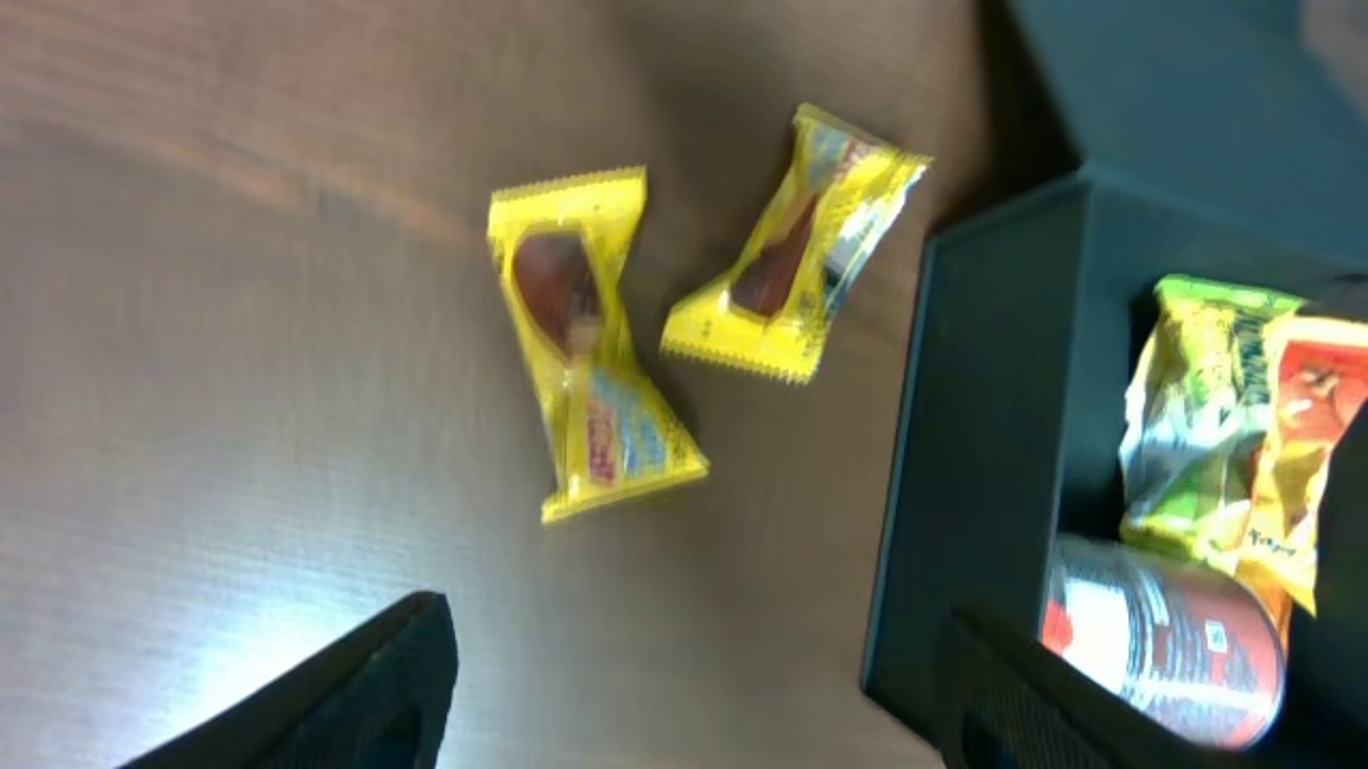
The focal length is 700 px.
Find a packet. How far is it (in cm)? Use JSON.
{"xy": [753, 323], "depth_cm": 23.1}
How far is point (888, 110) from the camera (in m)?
0.285
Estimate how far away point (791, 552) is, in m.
0.260
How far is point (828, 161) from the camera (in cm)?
24.3
